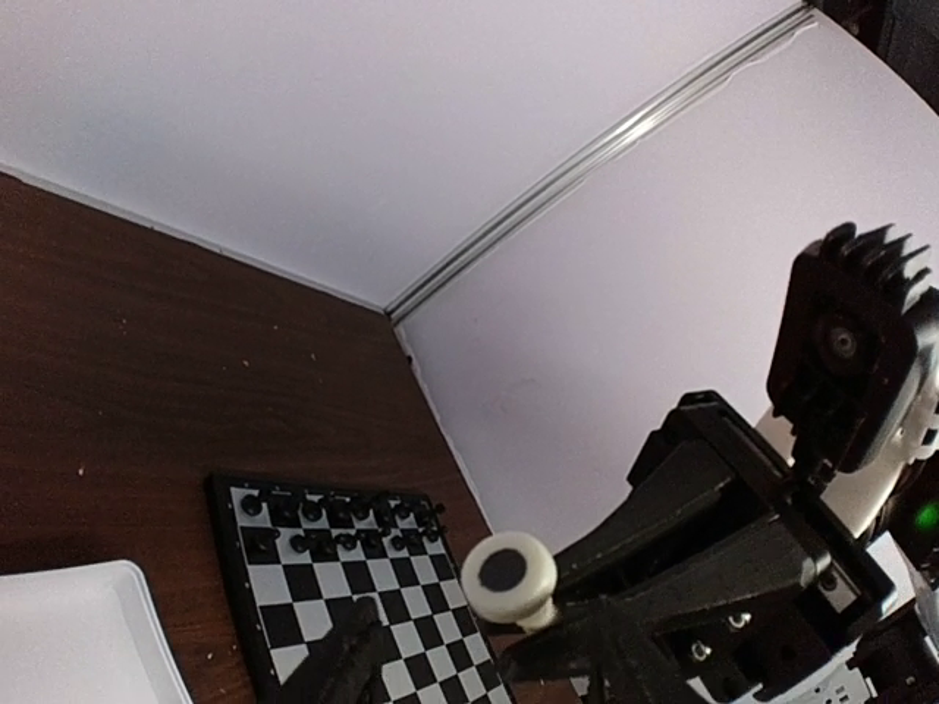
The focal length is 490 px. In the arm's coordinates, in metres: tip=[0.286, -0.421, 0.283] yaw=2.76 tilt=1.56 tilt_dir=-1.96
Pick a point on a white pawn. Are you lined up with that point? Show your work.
White pawn: at (509, 571)
Spot straight below the gripper: (488, 622)
Gap right in the picture ≈ -0.004 m
Gap up in the picture ≈ 0.007 m
Picture right, in the arm's axes = (cos(yaw), sin(yaw)) = (cos(2.76), sin(2.76)) = (-0.928, 0.372)
Picture up, in the arm's axes = (-sin(yaw), cos(yaw)) = (-0.372, -0.928)
Move = gap right × picture right + gap up × picture up = -0.004 × (-0.928, 0.372) + 0.007 × (-0.372, -0.928) = (0.001, -0.008) m
Target = tip + move = (0.286, -0.421) + (0.001, -0.008) = (0.287, -0.429) m
Distance to move = √(0.001² + (-0.008)²) = 0.008 m
Lined up (within 0.02 m)? 0.008 < 0.02, so yes
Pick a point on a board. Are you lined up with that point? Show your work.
Board: at (288, 593)
Spot straight below the gripper: (488, 622)
Gap right in the picture ≈ 0.060 m (as if seen from straight overhead; perspective puts the point's pixel left of the landing spot)
Gap up in the picture ≈ 0.160 m
Picture right, in the arm's axes = (cos(yaw), sin(yaw)) = (cos(2.76), sin(2.76)) = (-0.928, 0.372)
Picture up, in the arm's axes = (-sin(yaw), cos(yaw)) = (-0.372, -0.928)
Move = gap right × picture right + gap up × picture up = 0.060 × (-0.928, 0.372) + 0.160 × (-0.372, -0.928) = (-0.115, -0.126) m
Target = tip + move = (0.286, -0.421) + (-0.115, -0.126) = (0.171, -0.547) m
Distance to move = √((-0.115)² + (-0.126)²) = 0.171 m
Lined up (within 0.02 m)? 0.171 ≥ 0.02, so no
